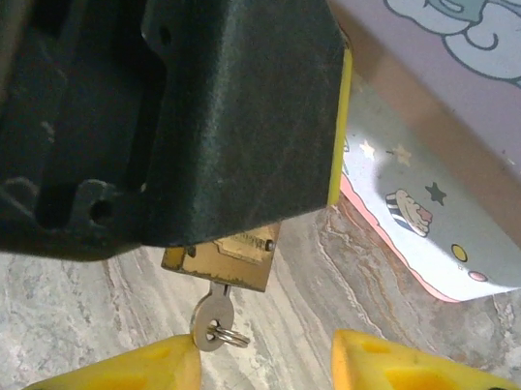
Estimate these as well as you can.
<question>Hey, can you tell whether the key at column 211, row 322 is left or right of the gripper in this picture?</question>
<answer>Left.</answer>
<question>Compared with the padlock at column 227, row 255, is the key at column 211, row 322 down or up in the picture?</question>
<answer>Down.</answer>
